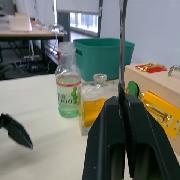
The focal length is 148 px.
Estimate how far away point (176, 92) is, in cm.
29.9
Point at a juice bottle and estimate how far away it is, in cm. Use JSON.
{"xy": [68, 91], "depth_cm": 36.9}
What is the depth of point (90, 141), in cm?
6.4
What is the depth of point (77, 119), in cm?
40.5
